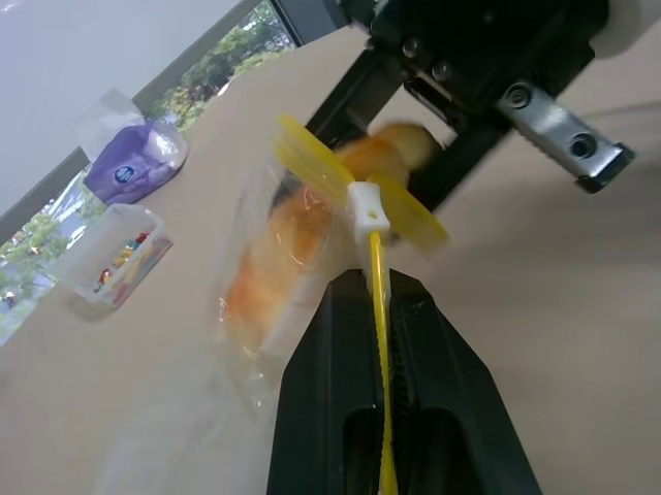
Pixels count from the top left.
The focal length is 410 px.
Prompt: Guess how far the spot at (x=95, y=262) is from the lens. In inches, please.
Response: 15.8 inches.

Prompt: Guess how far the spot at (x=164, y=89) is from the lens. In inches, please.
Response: 29.1 inches.

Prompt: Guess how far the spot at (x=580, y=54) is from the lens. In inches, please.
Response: 4.2 inches.

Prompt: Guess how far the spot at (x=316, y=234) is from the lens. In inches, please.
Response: 5.2 inches.

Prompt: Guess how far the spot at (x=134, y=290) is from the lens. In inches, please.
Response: 14.5 inches.

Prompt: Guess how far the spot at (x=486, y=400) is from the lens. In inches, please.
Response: 2.4 inches.

